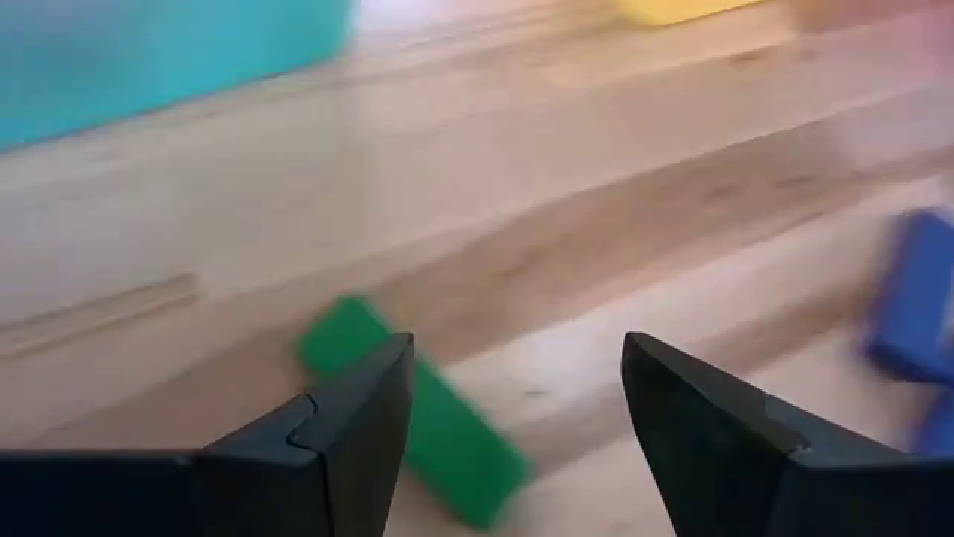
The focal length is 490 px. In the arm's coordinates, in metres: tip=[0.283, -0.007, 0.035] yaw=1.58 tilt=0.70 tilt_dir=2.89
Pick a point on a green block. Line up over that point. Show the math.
Green block: pixel (425, 418)
Where the gripper would land: (475, 383)
Offset right in the picture ≈ -0.016 m
Offset up in the picture ≈ -0.011 m
Picture right, in the arm's axes = (cos(yaw), sin(yaw)) = (cos(1.58), sin(1.58)) = (-0.009, 1.000)
Picture up, in the arm's axes = (-sin(yaw), cos(yaw)) = (-1.000, -0.009)
Move = offset right × picture right + offset up × picture up = -0.016 × (-0.009, 1.000) + (-0.011) × (-1.000, -0.009) = (0.011, -0.016) m
Target = tip + move = (0.283, -0.007) + (0.011, -0.016) = (0.294, -0.023) m
Length of the move = √(0.011² + (-0.016)²) = 0.019 m
Already lined up (within 0.02 m)? 0.019 < 0.02, so yes
